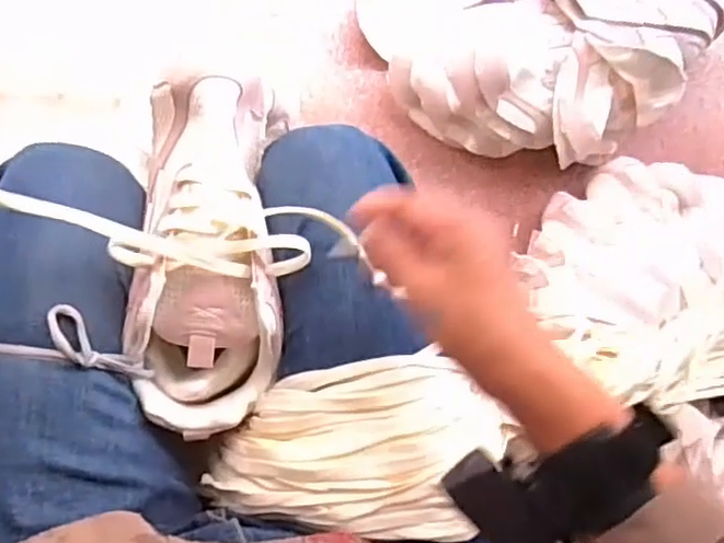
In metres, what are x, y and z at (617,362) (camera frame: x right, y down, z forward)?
(0.262, 0.094, 0.709)

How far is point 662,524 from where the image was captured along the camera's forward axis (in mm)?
276

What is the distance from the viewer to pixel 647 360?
2.334 feet

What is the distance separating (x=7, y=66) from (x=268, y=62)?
12.82 inches

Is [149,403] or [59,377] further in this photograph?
[149,403]

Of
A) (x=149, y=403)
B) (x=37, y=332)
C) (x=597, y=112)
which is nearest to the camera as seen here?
(x=37, y=332)

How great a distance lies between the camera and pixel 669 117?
0.961 meters

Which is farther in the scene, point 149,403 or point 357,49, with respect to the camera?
point 357,49

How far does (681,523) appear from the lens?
275mm

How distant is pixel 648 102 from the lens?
0.848 metres

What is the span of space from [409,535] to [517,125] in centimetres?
58.4

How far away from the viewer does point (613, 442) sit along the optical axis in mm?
284

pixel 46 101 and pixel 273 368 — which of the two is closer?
pixel 273 368

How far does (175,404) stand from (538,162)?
25.48 inches

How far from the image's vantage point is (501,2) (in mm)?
882

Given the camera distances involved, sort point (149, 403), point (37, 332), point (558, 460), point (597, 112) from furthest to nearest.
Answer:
point (597, 112), point (149, 403), point (37, 332), point (558, 460)

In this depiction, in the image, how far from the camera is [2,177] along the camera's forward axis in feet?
1.395

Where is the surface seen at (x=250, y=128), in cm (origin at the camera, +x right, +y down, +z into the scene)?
(-7.6, -9.7, 46.5)

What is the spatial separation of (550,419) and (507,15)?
0.691 meters

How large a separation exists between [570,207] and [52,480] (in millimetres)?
682

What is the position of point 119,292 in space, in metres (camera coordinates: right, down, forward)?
(-0.149, 0.013, 0.420)

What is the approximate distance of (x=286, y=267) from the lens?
430 millimetres

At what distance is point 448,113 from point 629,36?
0.738 ft
